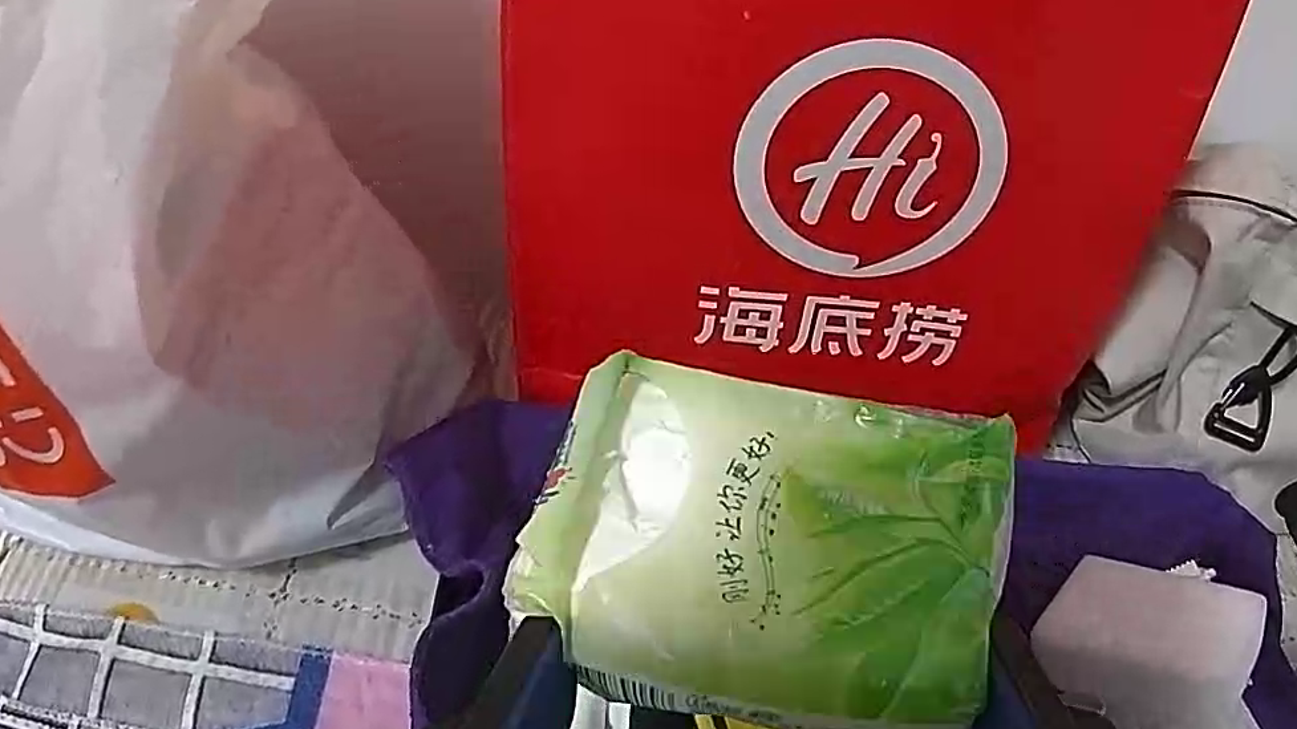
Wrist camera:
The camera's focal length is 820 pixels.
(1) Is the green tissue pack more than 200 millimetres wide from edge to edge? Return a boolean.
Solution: false
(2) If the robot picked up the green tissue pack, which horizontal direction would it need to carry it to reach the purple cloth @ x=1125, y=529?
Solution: right
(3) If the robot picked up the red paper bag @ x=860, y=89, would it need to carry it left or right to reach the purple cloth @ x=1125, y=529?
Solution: right
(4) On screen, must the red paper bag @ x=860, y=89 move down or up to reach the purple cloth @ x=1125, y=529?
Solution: down
